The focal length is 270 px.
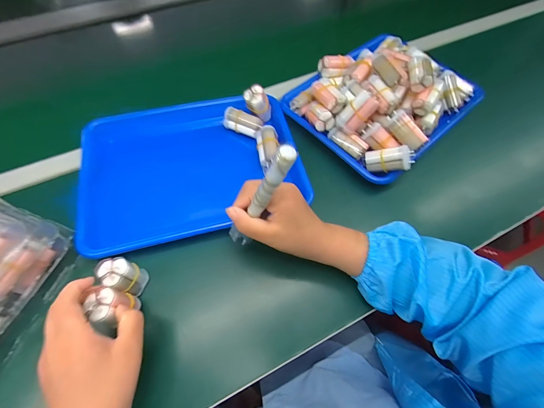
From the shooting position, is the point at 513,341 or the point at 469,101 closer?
the point at 513,341

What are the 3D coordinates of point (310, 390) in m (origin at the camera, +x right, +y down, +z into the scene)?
(0.058, 0.283, 0.413)

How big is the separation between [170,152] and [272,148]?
0.669 ft

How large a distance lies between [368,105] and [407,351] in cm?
47.0

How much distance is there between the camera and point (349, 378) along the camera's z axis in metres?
0.402

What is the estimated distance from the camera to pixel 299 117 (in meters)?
0.483

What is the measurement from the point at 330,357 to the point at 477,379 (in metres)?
0.217

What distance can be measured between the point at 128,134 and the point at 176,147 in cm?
8.2

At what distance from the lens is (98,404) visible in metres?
0.231

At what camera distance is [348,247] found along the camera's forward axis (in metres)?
0.318

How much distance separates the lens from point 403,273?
32.5cm

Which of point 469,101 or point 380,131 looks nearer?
point 380,131

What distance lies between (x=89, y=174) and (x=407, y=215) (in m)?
1.505

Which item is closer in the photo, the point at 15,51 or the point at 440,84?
the point at 440,84

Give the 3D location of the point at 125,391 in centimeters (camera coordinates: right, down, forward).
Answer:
(-13.3, 17.0, 24.8)

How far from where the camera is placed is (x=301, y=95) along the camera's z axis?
1.641ft

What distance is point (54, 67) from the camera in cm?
148.9

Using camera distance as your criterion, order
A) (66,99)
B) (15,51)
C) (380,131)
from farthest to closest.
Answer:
1. (66,99)
2. (15,51)
3. (380,131)

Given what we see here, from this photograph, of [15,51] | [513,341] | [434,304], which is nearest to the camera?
[513,341]

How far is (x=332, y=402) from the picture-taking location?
360mm

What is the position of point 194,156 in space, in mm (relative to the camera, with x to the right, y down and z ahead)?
(-148, -90, 522)

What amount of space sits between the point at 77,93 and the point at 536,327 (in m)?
2.090
